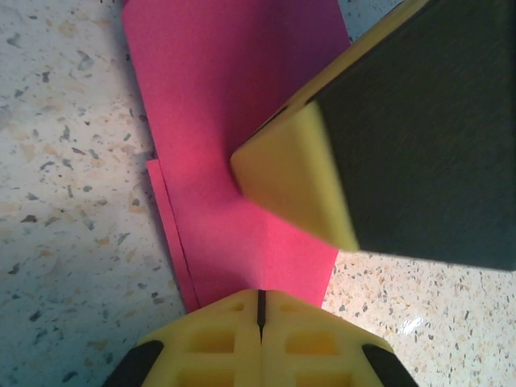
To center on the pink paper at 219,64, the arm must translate left.
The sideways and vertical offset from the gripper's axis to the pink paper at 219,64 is 14 mm to the left and 64 mm up.
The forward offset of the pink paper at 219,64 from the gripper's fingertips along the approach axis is 38 mm.
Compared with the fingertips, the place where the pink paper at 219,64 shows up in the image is higher.
